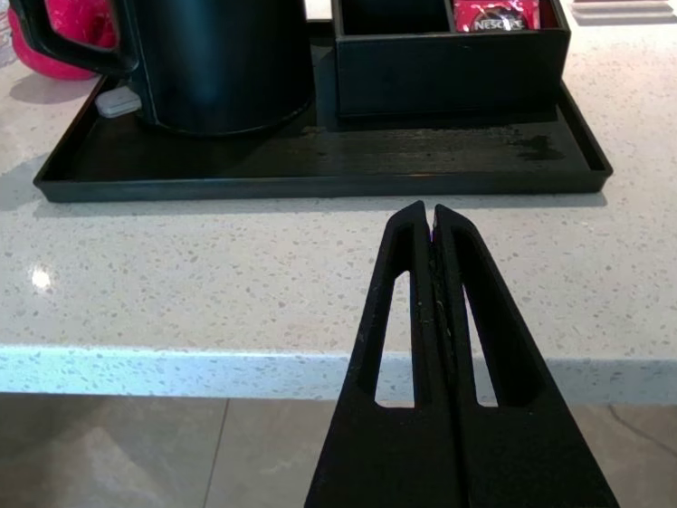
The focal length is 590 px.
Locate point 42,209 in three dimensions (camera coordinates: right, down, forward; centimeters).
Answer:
(-18.5, -2.8, 38.0)

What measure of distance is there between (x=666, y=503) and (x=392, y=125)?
1.002 m

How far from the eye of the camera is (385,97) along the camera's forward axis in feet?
1.392

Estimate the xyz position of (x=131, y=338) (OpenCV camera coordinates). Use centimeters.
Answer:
(-10.4, 4.3, 30.3)

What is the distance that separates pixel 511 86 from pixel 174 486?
3.334 feet

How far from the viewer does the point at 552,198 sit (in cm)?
36.5

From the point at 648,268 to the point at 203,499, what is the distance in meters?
1.015

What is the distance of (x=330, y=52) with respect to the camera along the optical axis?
511 mm

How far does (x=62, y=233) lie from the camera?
1.194 feet

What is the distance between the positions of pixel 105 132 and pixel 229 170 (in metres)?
0.109

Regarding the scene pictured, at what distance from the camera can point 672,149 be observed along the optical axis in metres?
0.397

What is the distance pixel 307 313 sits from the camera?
309 millimetres

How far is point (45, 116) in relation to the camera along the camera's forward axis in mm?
461

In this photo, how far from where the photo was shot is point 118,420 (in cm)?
124.1

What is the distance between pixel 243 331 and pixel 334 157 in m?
0.152

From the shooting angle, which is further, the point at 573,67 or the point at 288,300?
the point at 573,67

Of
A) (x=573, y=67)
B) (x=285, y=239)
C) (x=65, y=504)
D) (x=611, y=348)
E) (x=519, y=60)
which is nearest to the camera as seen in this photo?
(x=611, y=348)

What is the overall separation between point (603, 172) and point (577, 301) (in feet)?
0.323

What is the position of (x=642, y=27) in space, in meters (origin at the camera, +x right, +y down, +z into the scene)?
(0.292, -0.218, 0.539)

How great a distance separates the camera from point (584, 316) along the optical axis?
296 millimetres

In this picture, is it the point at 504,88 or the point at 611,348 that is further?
the point at 504,88

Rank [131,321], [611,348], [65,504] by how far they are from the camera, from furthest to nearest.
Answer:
[65,504], [131,321], [611,348]

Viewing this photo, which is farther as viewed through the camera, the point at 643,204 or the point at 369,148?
the point at 369,148
